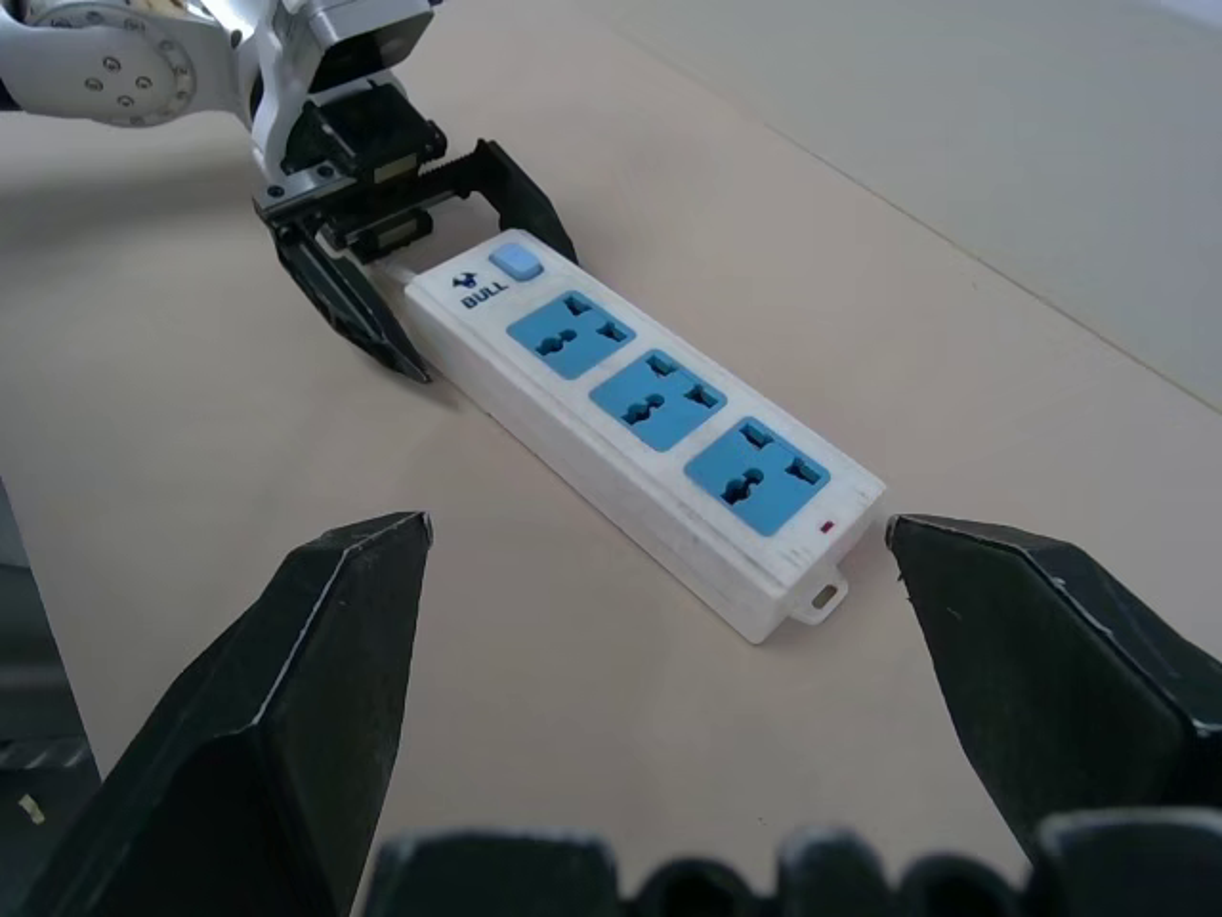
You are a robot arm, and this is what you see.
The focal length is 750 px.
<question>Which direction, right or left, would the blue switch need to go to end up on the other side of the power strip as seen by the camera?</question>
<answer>right</answer>
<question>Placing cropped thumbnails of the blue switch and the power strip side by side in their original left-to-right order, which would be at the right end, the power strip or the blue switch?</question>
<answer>the power strip</answer>
